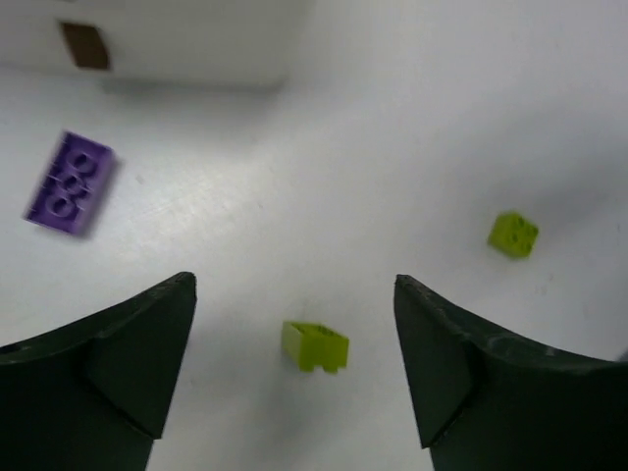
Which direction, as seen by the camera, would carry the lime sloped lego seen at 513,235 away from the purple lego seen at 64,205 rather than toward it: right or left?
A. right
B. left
A. right
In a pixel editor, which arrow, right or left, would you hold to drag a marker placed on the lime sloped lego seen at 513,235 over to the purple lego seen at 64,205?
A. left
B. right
A. left
